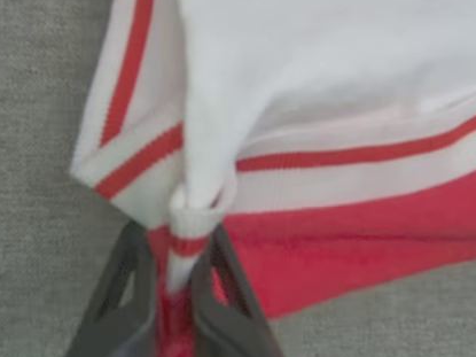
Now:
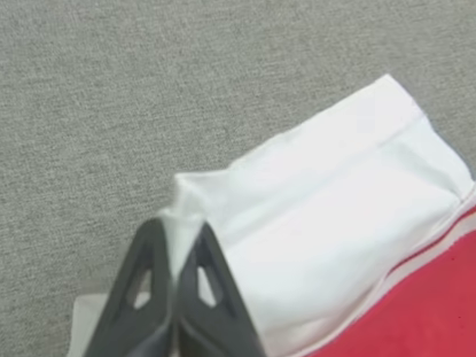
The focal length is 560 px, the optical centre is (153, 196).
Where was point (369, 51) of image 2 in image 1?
out of view
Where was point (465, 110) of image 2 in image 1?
out of view
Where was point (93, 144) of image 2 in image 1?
out of view
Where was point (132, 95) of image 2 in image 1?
out of view
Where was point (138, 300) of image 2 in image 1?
on the gripper
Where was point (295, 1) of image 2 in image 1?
out of view
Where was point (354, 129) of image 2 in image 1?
out of view
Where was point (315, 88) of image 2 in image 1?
out of view
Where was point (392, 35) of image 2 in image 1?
out of view
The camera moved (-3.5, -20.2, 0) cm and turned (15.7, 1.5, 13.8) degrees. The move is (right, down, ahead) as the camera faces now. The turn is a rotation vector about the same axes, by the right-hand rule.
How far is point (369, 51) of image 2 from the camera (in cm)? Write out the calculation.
Match in image 1: out of view, so can't triangulate
Estimated depth ≈ 27.8 cm
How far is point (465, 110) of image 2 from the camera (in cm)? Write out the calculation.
Match in image 1: out of view, so can't triangulate
Estimated depth ≈ 27.3 cm
